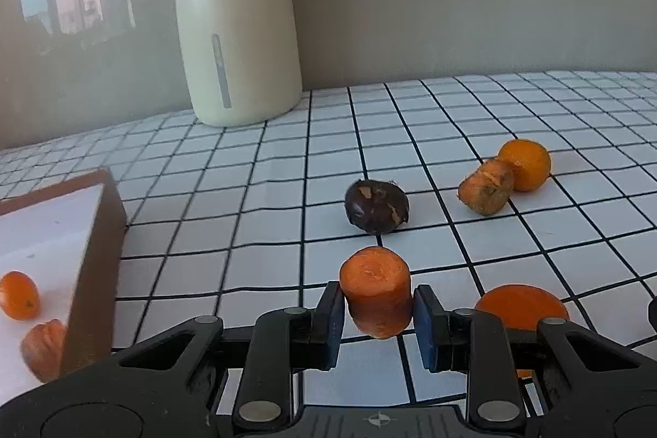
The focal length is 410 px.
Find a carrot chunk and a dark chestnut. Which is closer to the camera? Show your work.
Carrot chunk: pixel (376, 297), depth ≈ 14.1 cm
Dark chestnut: pixel (376, 205), depth ≈ 24.0 cm
Depths: 14.1 < 24.0
Closer: carrot chunk
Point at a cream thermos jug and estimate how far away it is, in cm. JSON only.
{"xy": [236, 11], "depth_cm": 35.6}
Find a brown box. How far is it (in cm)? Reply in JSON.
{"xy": [94, 250], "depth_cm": 19.0}
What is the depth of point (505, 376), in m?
0.071
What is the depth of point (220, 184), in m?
0.317
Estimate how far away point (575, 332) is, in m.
0.085
